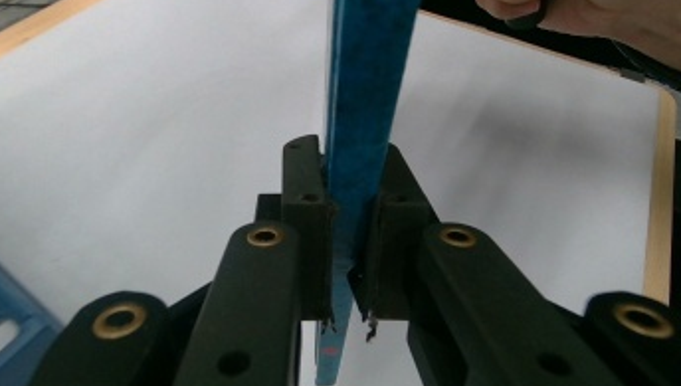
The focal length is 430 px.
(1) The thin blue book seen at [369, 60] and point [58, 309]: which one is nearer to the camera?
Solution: The closer one is the thin blue book seen at [369, 60].
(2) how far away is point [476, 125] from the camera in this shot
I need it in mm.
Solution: Roughly 338 mm.
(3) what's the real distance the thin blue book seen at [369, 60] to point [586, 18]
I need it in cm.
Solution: It comes to 25.7 cm.
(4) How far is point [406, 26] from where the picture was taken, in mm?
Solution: Looks like 64 mm.
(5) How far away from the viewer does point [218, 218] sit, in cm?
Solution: Its depth is about 26.9 cm.
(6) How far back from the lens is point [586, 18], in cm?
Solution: I'd estimate 26.4 cm.
